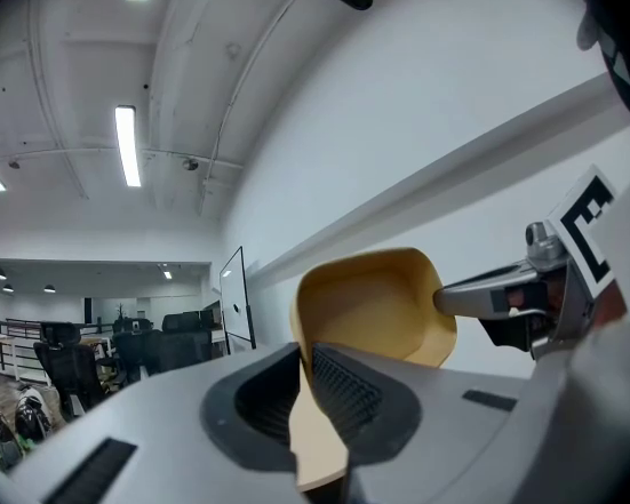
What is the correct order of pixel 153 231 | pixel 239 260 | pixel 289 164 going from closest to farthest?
pixel 289 164 → pixel 239 260 → pixel 153 231

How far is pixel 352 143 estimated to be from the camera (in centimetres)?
84.8

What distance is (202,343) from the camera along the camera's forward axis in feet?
4.062

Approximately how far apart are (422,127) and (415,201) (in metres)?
0.338

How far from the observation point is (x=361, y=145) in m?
0.803

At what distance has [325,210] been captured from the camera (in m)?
0.979

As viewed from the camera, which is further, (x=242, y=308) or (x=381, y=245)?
(x=242, y=308)

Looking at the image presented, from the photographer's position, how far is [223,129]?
1.615 m

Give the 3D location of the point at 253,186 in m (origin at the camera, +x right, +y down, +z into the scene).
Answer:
(-0.725, -0.785, 1.908)

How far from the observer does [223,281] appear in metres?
2.156

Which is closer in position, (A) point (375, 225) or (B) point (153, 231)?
(A) point (375, 225)

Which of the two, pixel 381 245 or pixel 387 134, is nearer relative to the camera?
pixel 387 134

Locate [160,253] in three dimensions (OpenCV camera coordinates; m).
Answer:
(-2.805, -0.008, 2.456)

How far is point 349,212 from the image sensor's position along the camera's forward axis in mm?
845

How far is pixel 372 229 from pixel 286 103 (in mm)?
1617

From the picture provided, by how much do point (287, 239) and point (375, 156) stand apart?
0.808m

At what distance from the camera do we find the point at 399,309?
0.164 meters

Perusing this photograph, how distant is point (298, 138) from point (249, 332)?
65.55 inches

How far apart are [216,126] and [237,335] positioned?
100.64 inches

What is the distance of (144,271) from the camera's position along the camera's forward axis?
169.73 inches

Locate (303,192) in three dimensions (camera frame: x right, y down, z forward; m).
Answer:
(-0.076, -0.413, 1.157)

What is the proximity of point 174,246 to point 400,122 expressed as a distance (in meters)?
3.689

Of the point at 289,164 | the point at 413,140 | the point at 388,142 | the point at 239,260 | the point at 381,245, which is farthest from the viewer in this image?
the point at 239,260
